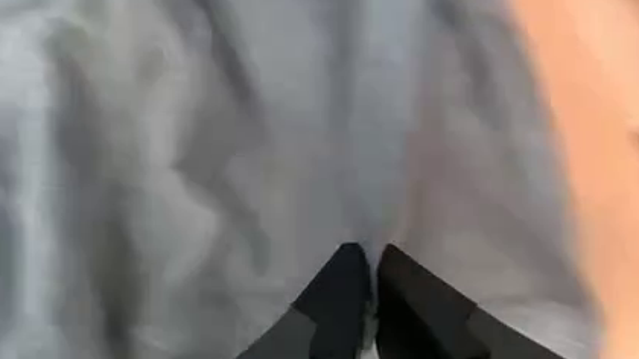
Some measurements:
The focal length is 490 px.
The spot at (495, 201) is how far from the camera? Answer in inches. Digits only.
6.0
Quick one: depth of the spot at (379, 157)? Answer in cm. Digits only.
14.9
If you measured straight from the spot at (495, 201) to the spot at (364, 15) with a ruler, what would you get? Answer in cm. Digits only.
7.2
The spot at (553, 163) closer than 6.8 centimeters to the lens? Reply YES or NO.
NO
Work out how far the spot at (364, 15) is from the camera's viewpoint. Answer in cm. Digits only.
15.7
